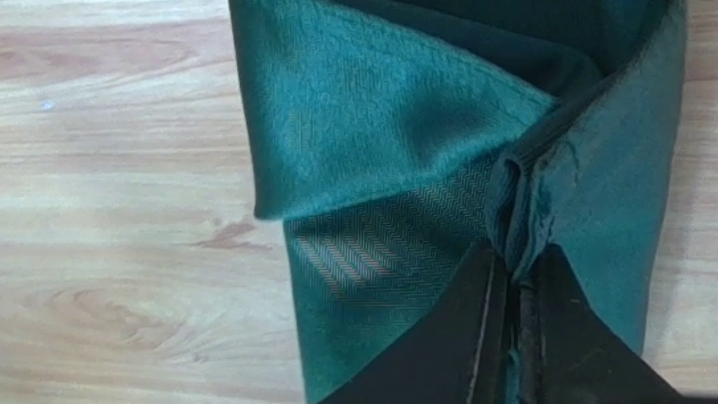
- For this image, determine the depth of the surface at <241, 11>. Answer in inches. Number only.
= 7.1
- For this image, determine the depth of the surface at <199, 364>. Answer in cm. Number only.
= 31.0
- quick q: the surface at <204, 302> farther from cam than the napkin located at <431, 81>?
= Yes
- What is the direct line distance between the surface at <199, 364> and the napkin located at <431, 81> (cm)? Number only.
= 17.4
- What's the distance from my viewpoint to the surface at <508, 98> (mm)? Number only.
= 163
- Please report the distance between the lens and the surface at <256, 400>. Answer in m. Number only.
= 0.315
